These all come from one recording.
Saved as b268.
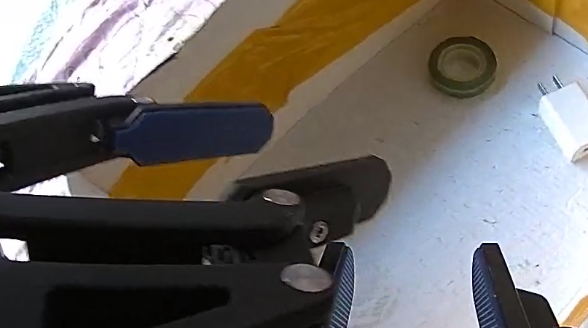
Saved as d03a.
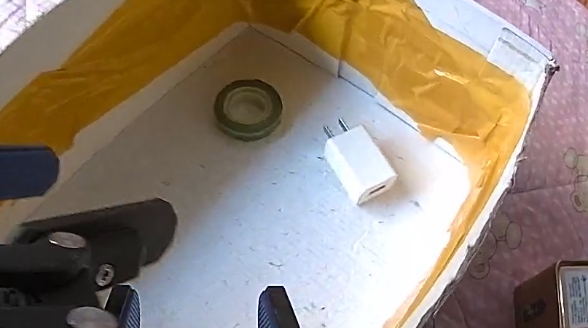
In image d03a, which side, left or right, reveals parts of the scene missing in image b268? right
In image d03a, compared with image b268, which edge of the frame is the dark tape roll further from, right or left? right
